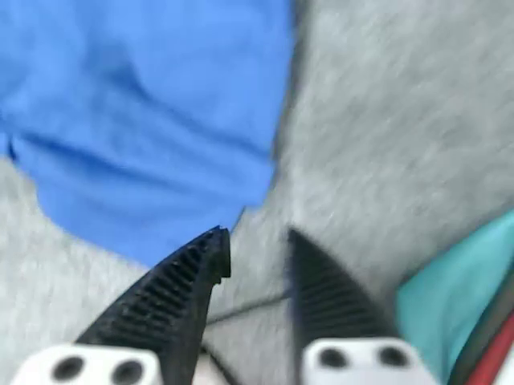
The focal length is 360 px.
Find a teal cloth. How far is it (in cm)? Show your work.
Pixel: (442, 302)
Edges: (425, 267), (488, 303)
Span in the image = √((488 − 425)² + (303 − 267)²) = 73 px
Real span ≈ 3.7 cm
Depth = focal length × real span ÷ span in the image = 360 × 3.7 ÷ 73 = 18.2 cm
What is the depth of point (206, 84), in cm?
17.3
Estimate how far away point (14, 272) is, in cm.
20.4
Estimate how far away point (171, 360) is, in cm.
7.9
